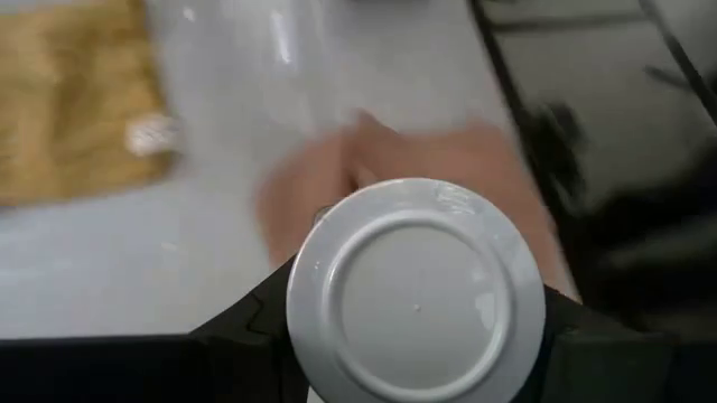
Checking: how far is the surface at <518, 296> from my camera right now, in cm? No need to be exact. 6 centimetres
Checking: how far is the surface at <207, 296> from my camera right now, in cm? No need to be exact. 30 centimetres
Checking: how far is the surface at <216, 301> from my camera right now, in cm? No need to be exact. 30 centimetres
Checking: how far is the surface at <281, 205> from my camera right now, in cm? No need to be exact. 31 centimetres
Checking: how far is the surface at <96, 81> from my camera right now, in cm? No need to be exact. 35 centimetres
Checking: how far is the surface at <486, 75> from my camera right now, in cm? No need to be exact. 41 centimetres
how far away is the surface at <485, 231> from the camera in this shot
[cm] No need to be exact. 7 centimetres
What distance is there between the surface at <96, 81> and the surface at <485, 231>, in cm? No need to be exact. 42 centimetres
